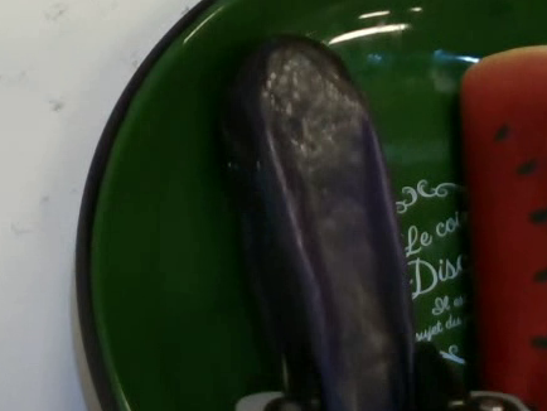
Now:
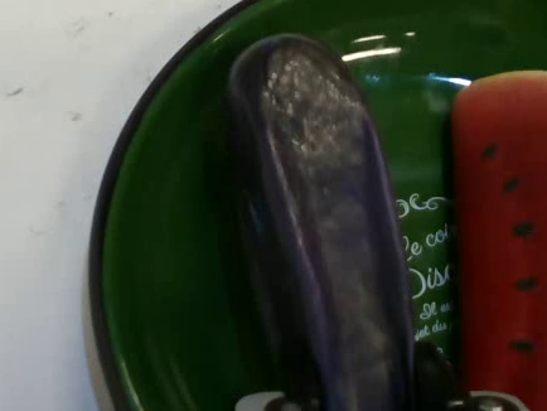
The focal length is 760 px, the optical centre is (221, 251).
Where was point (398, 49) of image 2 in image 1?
[402, 26]
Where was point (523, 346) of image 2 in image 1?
[544, 342]
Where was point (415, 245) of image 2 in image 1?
[424, 235]
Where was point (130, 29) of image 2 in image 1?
[114, 11]
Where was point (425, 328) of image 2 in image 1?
[438, 324]
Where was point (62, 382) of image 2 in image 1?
[50, 392]
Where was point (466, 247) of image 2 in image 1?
[479, 237]
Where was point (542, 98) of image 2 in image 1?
out of view
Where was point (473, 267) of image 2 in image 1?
[487, 258]
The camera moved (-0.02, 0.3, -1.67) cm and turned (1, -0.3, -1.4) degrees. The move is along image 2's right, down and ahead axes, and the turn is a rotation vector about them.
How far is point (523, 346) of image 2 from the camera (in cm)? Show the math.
In image 1: (544, 342)
Lens distortion: small
With the camera's turn undone = (544, 342) rotated by (-1, 0.3, 1.4) degrees = (547, 364)
Disparity in x = 547 - 523 = 24 px
Pixels from centre = 547 - 221 = 326 px
Depth = (focal length · move right - pixels from centre · move ahead) / disparity = (760 · (-0.02) - 326 · (-1.67)) / 24 = (-15.2 - (-544.42)) / 24 = 529.22 / 24 = 22.1 cm
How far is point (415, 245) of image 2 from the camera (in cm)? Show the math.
In image 1: (424, 235)
Lens distortion: small
With the camera's turn undone = (424, 235) rotated by (-1, 0.3, 1.4) degrees = (428, 253)
Disparity in x = 428 - 415 = 13 px
Pixels from centre = 428 - 221 = 207 px
Depth = (focal length · move right - pixels from centre · move ahead) / disparity = (760 · (-0.02) - 207 · (-1.67)) / 13 = (-15.2 - (-345.69)) / 13 = 330.49 / 13 = 25.4 cm
